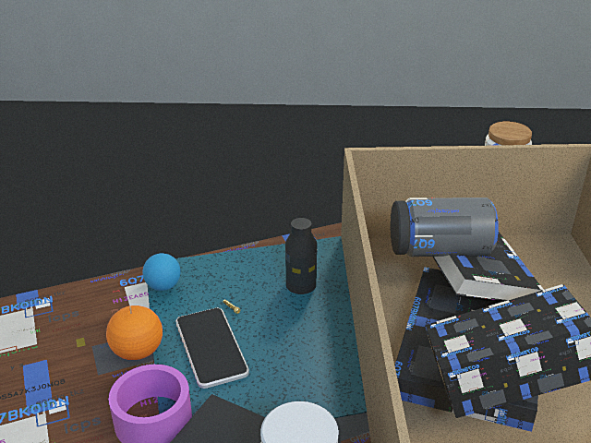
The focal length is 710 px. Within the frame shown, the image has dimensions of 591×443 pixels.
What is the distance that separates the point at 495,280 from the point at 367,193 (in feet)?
0.968

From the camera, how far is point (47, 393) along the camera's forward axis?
0.917 m

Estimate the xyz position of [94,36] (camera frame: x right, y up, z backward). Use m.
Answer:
(-1.016, 0.936, -3.597)

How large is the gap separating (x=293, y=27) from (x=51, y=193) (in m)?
1.424

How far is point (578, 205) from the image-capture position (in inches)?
46.32

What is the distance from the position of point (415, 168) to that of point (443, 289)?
211mm

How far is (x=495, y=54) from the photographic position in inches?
140.37

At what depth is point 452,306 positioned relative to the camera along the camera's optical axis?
994 millimetres

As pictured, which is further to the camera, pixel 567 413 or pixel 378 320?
pixel 567 413

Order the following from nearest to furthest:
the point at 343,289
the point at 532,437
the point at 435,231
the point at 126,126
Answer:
the point at 532,437
the point at 435,231
the point at 343,289
the point at 126,126

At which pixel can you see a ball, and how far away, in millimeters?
(162, 271), 1053 millimeters

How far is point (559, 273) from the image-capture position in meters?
1.119

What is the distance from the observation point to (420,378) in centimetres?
88.0

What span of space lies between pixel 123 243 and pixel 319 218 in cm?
77.2

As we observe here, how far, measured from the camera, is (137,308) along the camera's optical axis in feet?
3.119

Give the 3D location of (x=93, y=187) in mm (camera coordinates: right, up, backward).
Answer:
(-865, 145, -3049)

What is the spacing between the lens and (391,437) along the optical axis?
68.8 cm

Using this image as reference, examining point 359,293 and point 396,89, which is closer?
point 359,293
